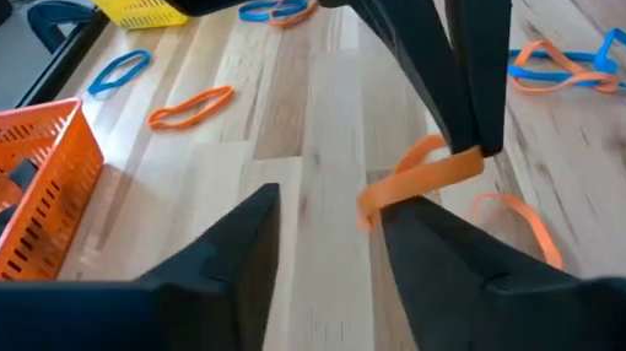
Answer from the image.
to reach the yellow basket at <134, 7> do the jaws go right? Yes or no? No
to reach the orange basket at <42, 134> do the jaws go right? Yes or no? No
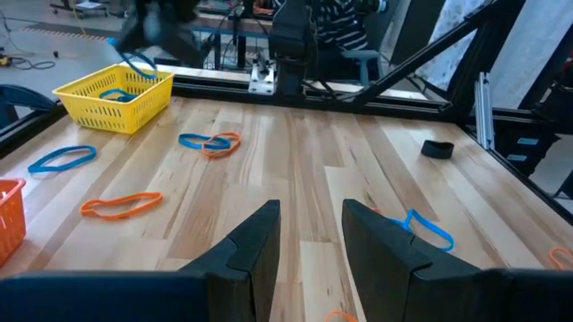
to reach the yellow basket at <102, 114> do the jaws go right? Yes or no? No
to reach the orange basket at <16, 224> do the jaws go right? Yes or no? No
